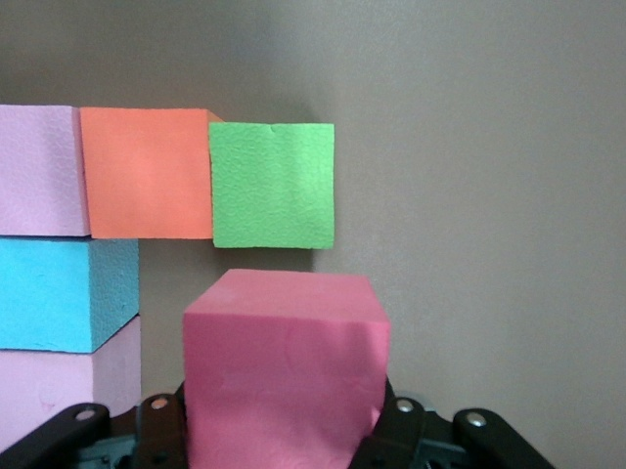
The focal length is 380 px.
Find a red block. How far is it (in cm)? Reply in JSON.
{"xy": [285, 377], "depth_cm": 11.3}
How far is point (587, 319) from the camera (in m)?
0.262
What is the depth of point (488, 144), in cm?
23.9
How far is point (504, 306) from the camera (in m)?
0.258
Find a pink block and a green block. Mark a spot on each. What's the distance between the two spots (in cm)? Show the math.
Pink block: at (37, 172), depth ≈ 17.1 cm
Green block: at (272, 186), depth ≈ 18.1 cm
Difference in the image plane ≈ 10.6 cm
Depth difference = 18.1 − 17.1 = 1.0 cm
Straight-line distance = √(difference in the image plane² + depth difference²) = √(10.6² + 1.0²) = 10.6 cm
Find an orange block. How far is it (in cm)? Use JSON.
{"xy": [148, 174], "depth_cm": 17.7}
